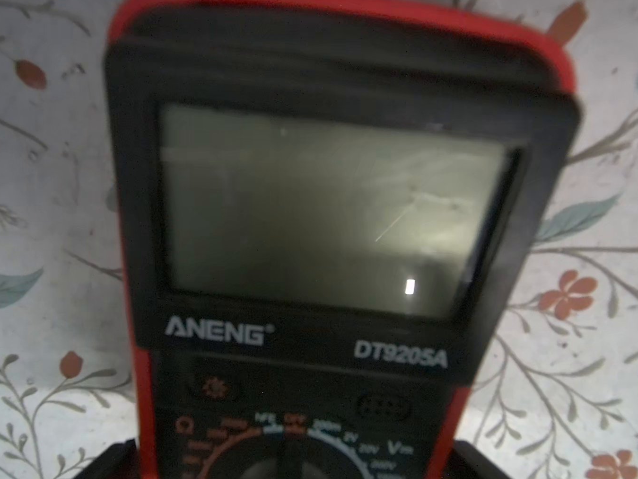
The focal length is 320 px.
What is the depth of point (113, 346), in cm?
11.0
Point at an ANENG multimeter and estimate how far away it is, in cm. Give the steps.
Pixel: (264, 284)
Edge pixels: (126, 277), (515, 277)
Size in pixels = 515 - 126 = 389 px
True size ≈ 8.1 cm
Distance from the camera = focal length · true size / size in pixels = 320 · 8.1 / 389 = 6.7 cm
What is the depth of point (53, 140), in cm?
8.8
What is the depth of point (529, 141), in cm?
5.5
